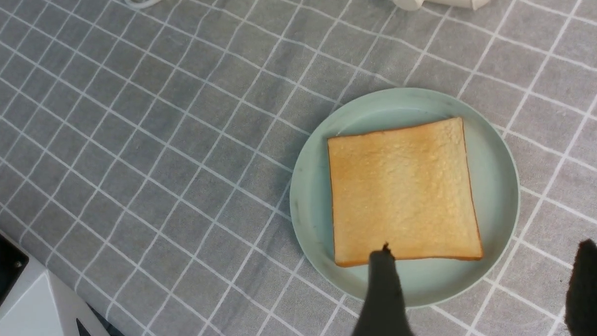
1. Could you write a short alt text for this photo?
A slice of toasted bread sits on a pale green plate on a checked cloth, with dark gripper fingers at the lower edge.
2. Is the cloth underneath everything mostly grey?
Yes, it's mostly grey.
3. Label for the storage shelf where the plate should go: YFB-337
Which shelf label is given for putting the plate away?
The plate should go to the shelf labelled YFB-337.
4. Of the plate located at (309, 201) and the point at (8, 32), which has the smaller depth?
The plate located at (309, 201).
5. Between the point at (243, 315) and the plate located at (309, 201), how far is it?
118 mm.
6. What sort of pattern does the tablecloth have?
It has a grid of thin, light lines that form squares on a grey background.
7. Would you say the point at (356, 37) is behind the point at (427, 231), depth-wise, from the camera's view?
Yes.
